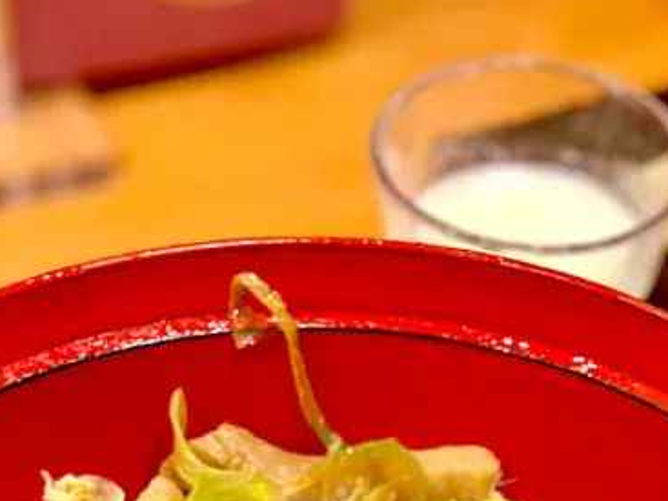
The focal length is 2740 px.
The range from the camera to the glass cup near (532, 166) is 0.566 meters.
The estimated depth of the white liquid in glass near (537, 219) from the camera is 0.553 meters.
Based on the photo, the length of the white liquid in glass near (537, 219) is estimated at 0.046 meters.
